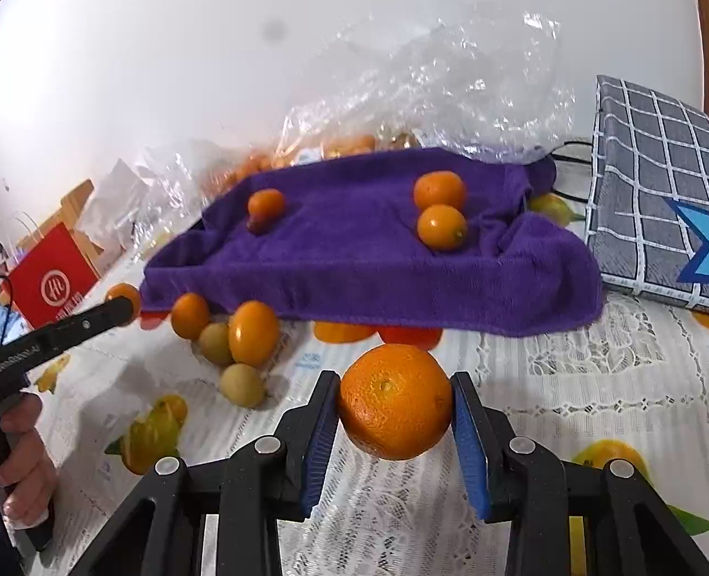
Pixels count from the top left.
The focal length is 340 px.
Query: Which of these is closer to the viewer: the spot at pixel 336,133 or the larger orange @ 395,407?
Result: the larger orange @ 395,407
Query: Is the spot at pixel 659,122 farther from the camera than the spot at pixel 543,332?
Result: yes
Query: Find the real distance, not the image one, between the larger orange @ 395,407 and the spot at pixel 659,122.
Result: 38.6 cm
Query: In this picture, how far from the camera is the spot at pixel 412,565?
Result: 9.5 cm
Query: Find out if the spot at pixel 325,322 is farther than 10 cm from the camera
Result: yes
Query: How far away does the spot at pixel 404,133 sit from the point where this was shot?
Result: 38.2 cm
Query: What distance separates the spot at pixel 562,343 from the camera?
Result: 15.4 cm
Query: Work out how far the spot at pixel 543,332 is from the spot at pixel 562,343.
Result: 1.3 cm
